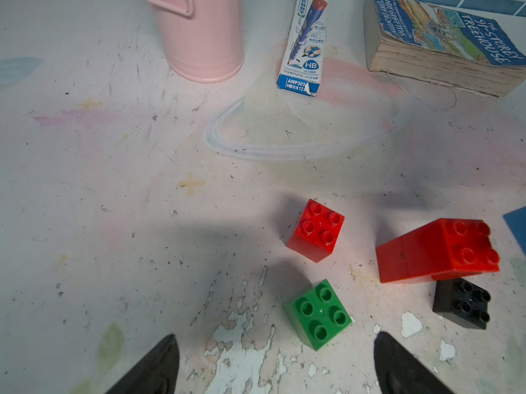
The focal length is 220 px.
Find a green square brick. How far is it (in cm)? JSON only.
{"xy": [317, 314], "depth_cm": 15.0}
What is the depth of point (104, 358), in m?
0.161
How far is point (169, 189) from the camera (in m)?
0.211
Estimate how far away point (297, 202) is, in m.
0.220
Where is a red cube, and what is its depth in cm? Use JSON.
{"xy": [313, 240], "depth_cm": 16.9}
